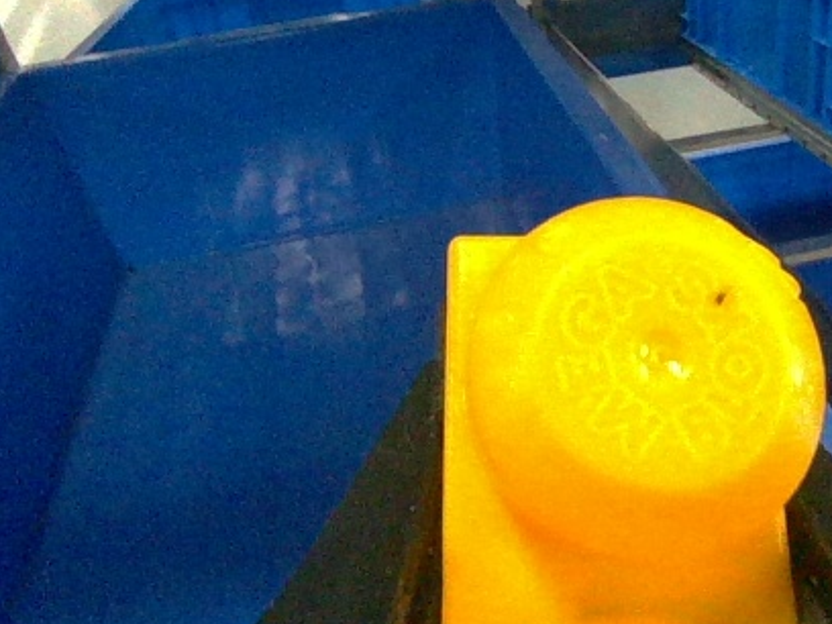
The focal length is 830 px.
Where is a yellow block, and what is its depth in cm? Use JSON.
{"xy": [639, 396], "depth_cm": 6.4}
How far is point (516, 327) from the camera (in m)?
0.067
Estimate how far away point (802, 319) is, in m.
0.070
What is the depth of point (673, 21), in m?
1.080
